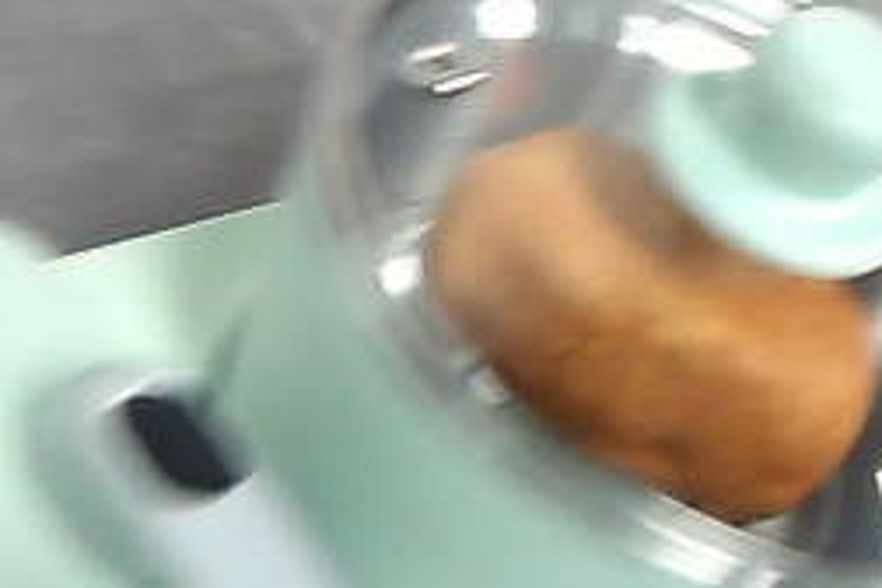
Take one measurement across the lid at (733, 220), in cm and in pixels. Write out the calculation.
Real size ~ 9.9 cm
Opposite edges: (613, 543), (812, 9)
Size in the image = sqrt((812 - 613)**2 + (543 - 9)**2) = 570 px
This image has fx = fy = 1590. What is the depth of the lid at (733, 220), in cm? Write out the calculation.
Depth = focal length * real size / size in the image = 1590 * 9.9 / 570 = 27.6 cm
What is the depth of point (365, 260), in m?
0.27
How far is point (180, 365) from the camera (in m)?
0.34
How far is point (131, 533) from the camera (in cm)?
24.8
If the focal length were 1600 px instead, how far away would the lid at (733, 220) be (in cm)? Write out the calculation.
Depth = focal length * real size / size in the image = 1600 * 9.9 / 570 = 27.8 cm
